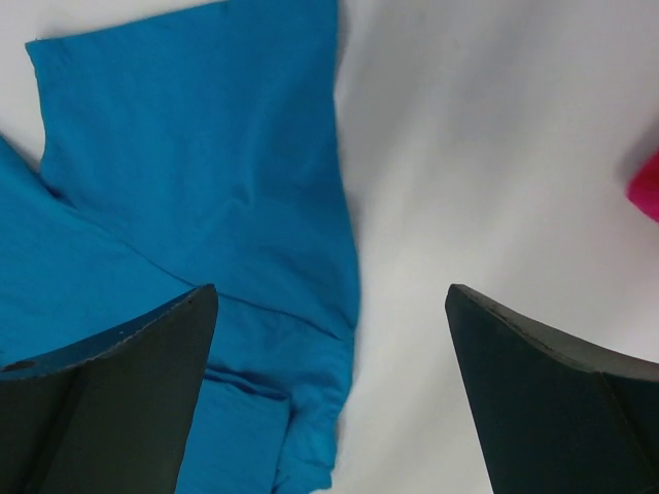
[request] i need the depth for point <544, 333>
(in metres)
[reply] About 0.094 meters.
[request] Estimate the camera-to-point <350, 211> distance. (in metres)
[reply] The camera is 0.226 meters from point <350, 211>.
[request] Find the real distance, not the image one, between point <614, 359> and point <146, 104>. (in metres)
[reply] Around 0.233 meters.
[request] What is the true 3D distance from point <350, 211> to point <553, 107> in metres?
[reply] About 0.112 meters, straight-line.
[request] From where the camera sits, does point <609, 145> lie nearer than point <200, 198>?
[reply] Yes.
